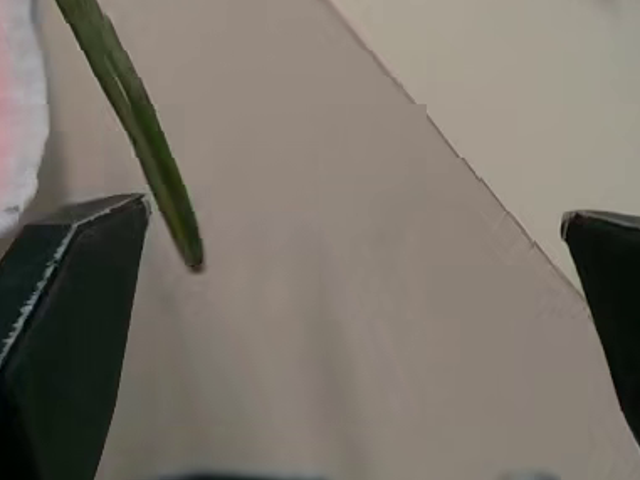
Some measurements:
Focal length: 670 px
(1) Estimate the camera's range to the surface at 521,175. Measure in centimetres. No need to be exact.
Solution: 34
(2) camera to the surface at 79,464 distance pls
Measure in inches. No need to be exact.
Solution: 3
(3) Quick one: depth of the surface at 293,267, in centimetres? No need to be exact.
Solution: 25
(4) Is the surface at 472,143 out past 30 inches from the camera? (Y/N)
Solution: N.
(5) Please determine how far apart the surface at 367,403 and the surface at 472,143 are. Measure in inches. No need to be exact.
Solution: 6
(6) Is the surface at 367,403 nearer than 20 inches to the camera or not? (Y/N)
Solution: Y.
